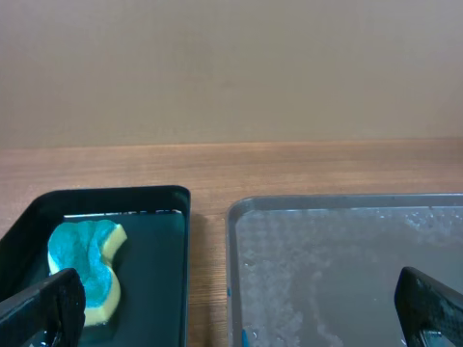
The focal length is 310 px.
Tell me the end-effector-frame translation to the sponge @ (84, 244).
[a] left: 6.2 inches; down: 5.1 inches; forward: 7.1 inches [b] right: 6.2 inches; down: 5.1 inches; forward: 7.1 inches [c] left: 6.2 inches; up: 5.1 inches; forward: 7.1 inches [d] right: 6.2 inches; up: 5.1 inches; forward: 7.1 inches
[a] left: 6.2 inches; down: 5.1 inches; forward: 7.1 inches
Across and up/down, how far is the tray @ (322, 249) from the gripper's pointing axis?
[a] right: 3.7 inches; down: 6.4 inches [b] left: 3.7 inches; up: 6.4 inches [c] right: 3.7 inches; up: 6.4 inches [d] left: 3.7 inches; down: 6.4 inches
[a] right: 3.7 inches; down: 6.4 inches
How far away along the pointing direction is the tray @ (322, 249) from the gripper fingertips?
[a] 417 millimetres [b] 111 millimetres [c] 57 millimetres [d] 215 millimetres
[d] 215 millimetres
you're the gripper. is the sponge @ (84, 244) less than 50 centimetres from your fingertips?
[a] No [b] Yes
[b] Yes
